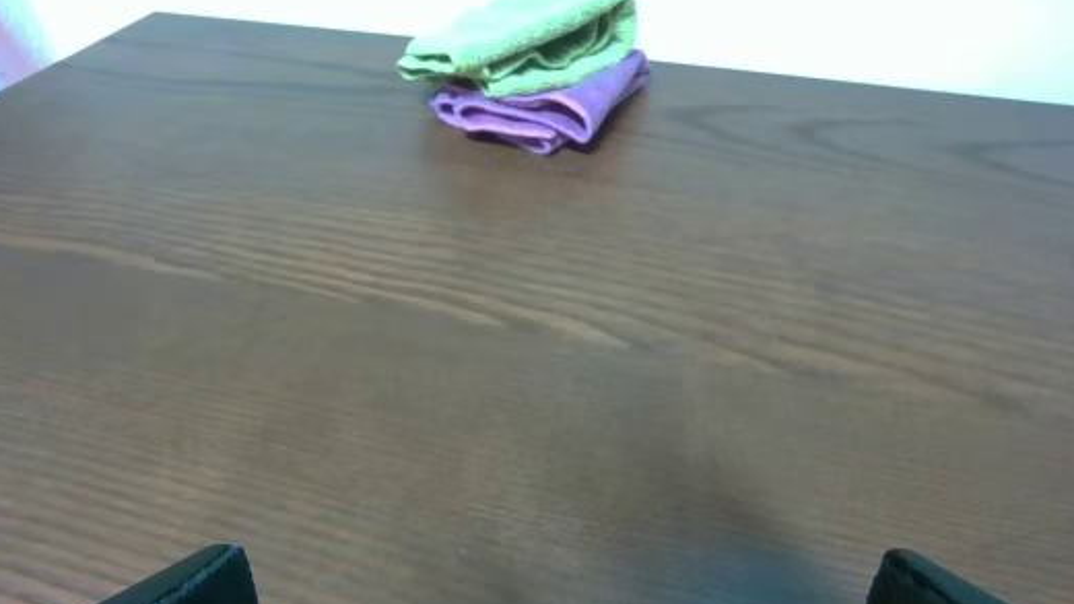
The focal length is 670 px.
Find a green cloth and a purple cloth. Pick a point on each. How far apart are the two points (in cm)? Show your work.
Green cloth: at (553, 34), depth ≈ 43.9 cm
Purple cloth: at (539, 120), depth ≈ 43.9 cm
Difference in the image plane ≈ 5.8 cm
Depth difference = 43.9 - 43.9 = 0.0 cm
Distance = sqrt(difference in the image plane^2 + depth difference^2) = sqrt(5.8^2 + 0.0^2) = 5.8 cm
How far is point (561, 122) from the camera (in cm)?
43.7
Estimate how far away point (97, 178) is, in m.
0.430
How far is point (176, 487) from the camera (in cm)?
26.6
